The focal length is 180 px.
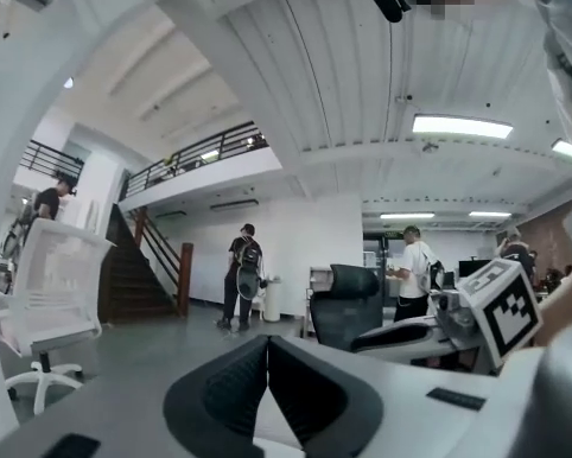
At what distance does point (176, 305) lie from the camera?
2535 mm

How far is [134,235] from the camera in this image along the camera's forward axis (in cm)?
329.4

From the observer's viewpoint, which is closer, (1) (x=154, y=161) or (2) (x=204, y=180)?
(2) (x=204, y=180)

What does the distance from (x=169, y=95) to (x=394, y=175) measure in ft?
17.026

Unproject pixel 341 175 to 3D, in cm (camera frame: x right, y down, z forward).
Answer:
(96.2, -94.7, 307.0)

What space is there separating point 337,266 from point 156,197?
4.025 meters

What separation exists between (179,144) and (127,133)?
1507mm

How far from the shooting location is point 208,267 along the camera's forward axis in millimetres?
3720

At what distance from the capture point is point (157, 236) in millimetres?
3405

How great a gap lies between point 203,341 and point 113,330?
1.030 m

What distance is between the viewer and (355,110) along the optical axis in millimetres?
1857

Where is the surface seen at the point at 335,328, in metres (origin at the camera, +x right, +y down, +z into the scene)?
(0.236, 0.450, 0.741)

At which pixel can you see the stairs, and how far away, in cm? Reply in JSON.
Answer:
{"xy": [135, 274], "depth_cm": 235.5}

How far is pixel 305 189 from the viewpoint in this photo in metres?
3.188

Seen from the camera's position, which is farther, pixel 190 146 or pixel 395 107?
pixel 190 146

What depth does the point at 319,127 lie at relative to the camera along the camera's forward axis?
2142 millimetres

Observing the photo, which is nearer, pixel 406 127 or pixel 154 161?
pixel 406 127

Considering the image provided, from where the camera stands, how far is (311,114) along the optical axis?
1954mm
